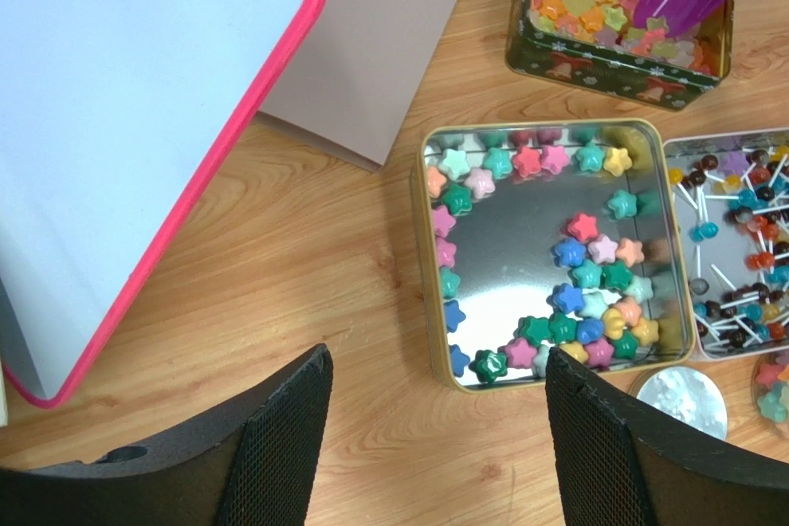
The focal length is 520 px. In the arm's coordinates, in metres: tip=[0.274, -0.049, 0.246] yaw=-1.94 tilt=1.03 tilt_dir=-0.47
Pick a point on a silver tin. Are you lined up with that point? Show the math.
Silver tin: at (772, 240)
Spot straight below the gripper: (386, 365)
Error right in the picture: about 0.332 m
Error up in the picture: about 0.111 m
Picture right, in the arm's axes = (cos(yaw), sin(yaw)) = (cos(-1.94), sin(-1.94)) = (-0.361, -0.933)
Picture up, in the arm's axes = (-sin(yaw), cos(yaw)) = (0.933, -0.361)
Move = error right * picture right + error up * picture up = 0.332 * (-0.361, -0.933) + 0.111 * (0.933, -0.361) = (-0.016, -0.350) m
New position = tip + move = (0.274, -0.049) + (-0.016, -0.350) = (0.258, -0.399) m
Distance to move = sqrt((-0.016)^2 + (-0.350)^2) = 0.350 m
Lined up (within 0.02 m)? 0.350 >= 0.02, so no
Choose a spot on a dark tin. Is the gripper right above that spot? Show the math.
Dark tin: at (618, 54)
Spot straight below the gripper: (386, 365)
Error right in the picture: about 0.165 m
Error up in the picture: about 0.233 m
Picture right, in the arm's axes = (cos(yaw), sin(yaw)) = (cos(-1.94), sin(-1.94)) = (-0.361, -0.933)
Picture up, in the arm's axes = (-sin(yaw), cos(yaw)) = (0.933, -0.361)
Move = error right * picture right + error up * picture up = 0.165 * (-0.361, -0.933) + 0.233 * (0.933, -0.361) = (0.158, -0.238) m
New position = tip + move = (0.274, -0.049) + (0.158, -0.238) = (0.432, -0.287) m
Distance to move = sqrt(0.158^2 + (-0.238)^2) = 0.286 m
Lined up (within 0.02 m)? 0.286 >= 0.02, so no
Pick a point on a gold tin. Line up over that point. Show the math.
Gold tin: at (547, 241)
Spot straight below the gripper: (386, 365)
Error right in the picture: about 0.124 m
Error up in the picture: about 0.098 m
Picture right, in the arm's axes = (cos(yaw), sin(yaw)) = (cos(-1.94), sin(-1.94)) = (-0.361, -0.933)
Picture up, in the arm's axes = (-sin(yaw), cos(yaw)) = (0.933, -0.361)
Move = error right * picture right + error up * picture up = 0.124 * (-0.361, -0.933) + 0.098 * (0.933, -0.361) = (0.047, -0.151) m
New position = tip + move = (0.274, -0.049) + (0.047, -0.151) = (0.321, -0.200) m
Distance to move = sqrt(0.047^2 + (-0.151)^2) = 0.158 m
Already lined up (within 0.02 m)? 0.158 >= 0.02, so no
